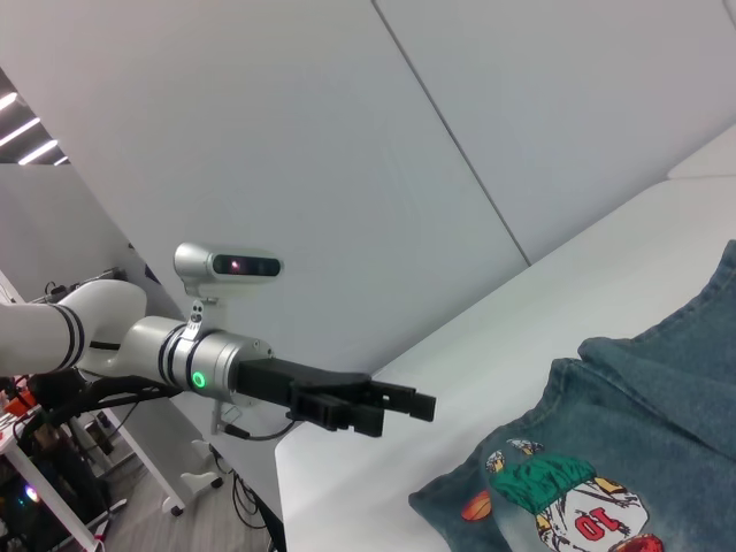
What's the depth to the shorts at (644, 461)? 40.9 centimetres
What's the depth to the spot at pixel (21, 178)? 228.2 centimetres
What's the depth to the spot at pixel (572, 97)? 88.4 centimetres
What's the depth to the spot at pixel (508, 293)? 83.6 centimetres
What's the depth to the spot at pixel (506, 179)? 88.7 centimetres
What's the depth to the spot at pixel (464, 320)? 84.2 centimetres
